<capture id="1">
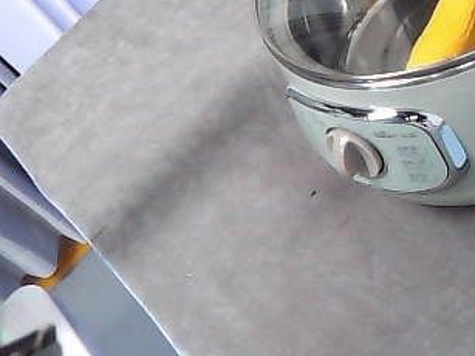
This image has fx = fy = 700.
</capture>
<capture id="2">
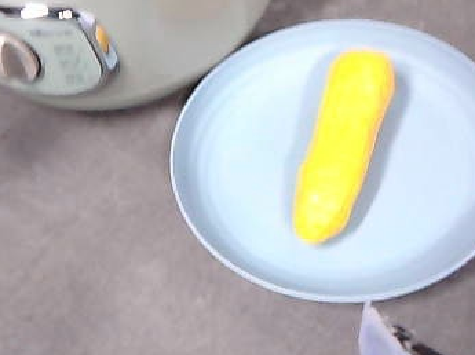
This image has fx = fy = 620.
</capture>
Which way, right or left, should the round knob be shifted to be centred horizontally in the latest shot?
right
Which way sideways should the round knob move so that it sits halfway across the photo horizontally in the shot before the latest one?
left
